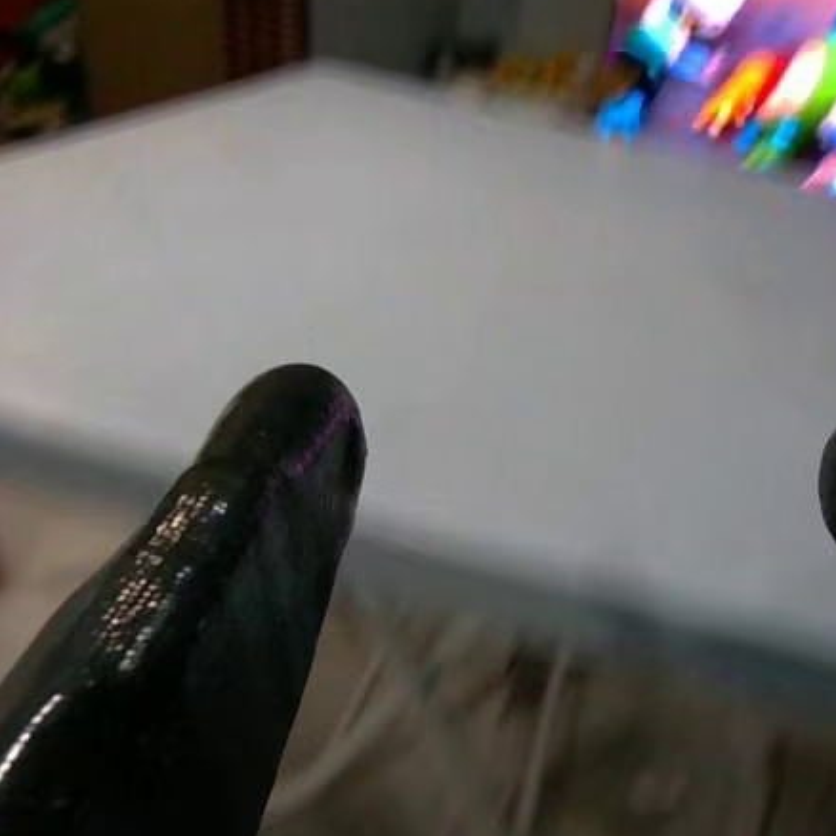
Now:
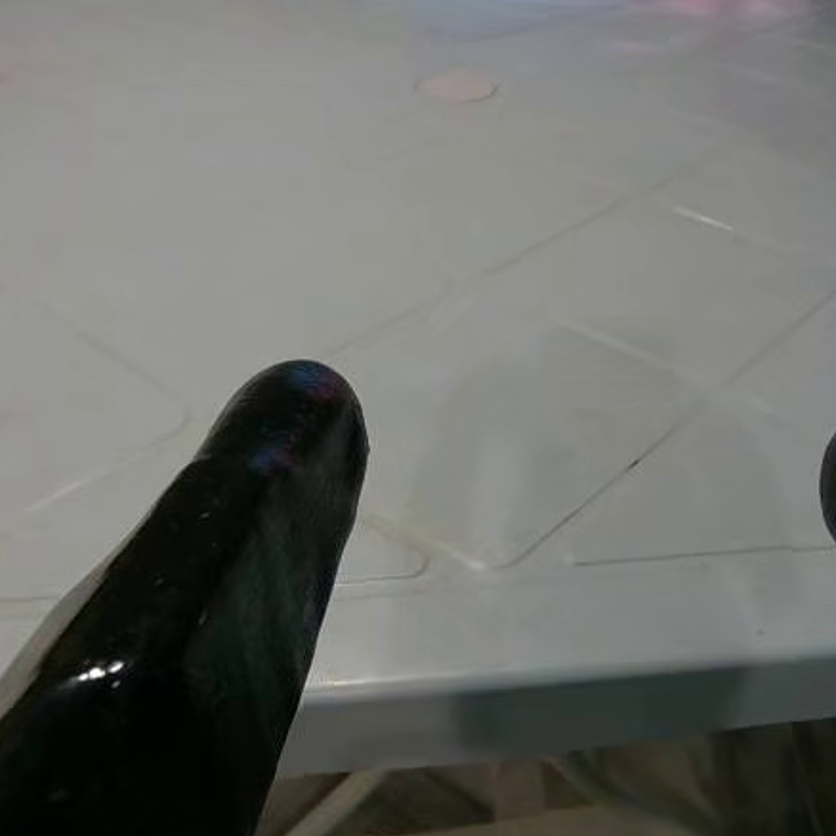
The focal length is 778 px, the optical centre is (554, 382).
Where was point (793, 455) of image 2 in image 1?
[491, 425]
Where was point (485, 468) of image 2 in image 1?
hidden
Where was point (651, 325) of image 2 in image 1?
[475, 344]
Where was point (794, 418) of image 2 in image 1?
[513, 410]
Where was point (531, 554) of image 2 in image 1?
hidden
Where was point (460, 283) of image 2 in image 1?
[379, 295]
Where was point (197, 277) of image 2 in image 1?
[232, 256]
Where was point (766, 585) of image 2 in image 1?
[404, 471]
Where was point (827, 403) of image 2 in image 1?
[545, 410]
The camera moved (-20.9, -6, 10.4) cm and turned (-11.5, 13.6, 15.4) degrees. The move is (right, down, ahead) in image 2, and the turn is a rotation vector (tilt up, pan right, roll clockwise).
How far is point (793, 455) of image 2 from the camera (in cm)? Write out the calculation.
In image 1: (491, 425)
Lens distortion: small
Without the rotation = (491, 425) rotated by (11.5, -13.6, -15.4) degrees = (291, 309)
Parallax in x = 291 − 793 = -502 px
Pixels from centre = 291 − 554 = -263 px
Depth = (focal length × move right − pixels from centre × move ahead) ÷ parallax = (778 × (-20.9) − (-263) × 10.4) ÷ (-502) = (-16260.2 − (-2735.2)) ÷ (-502) = -13525 ÷ (-502) = 26.9 cm
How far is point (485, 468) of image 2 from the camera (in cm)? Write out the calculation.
In image 1: hidden, so can't triangulate
Estimated depth ≈ 26.1 cm
